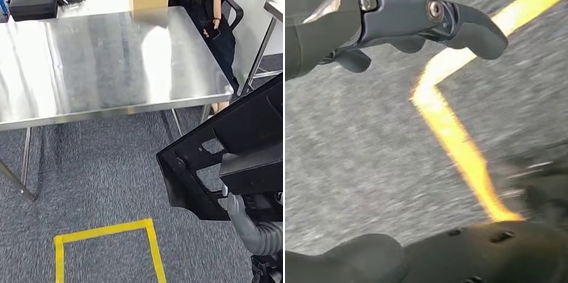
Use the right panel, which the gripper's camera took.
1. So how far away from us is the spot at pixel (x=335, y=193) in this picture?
~41.9 cm.
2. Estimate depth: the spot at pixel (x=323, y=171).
~42.3 cm.
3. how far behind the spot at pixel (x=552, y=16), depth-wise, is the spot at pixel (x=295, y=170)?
~8.8 cm.
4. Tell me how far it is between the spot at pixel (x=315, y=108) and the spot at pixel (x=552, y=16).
~28.0 cm.
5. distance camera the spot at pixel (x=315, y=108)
~42.3 cm.
